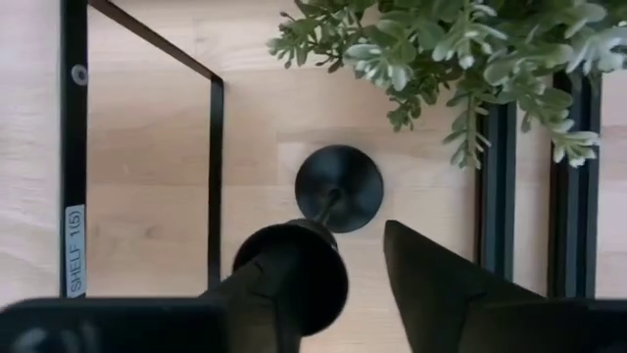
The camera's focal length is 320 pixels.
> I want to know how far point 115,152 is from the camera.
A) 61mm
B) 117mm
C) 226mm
C
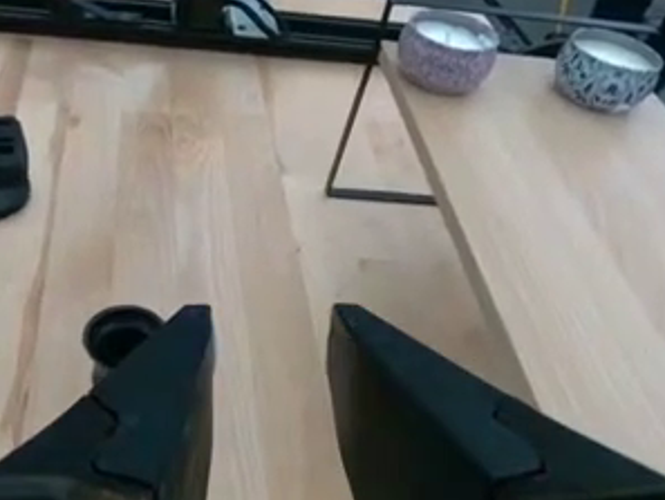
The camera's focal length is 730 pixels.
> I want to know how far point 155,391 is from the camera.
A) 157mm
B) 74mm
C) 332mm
B
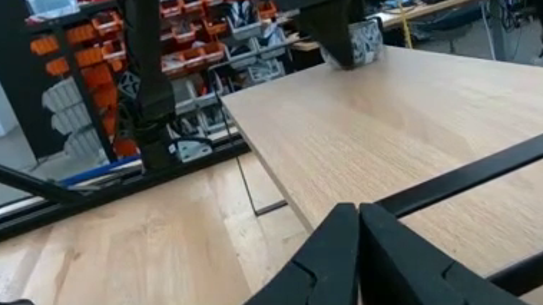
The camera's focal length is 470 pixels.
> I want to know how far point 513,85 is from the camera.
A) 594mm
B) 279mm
B
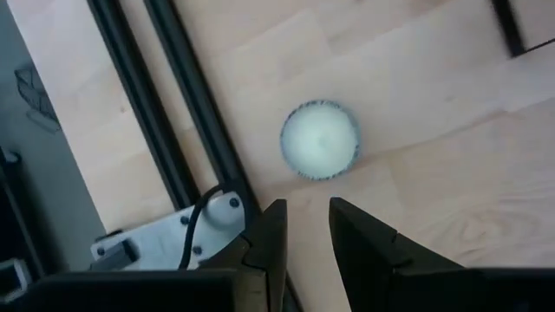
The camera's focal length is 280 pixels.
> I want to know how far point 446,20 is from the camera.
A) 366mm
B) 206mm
B
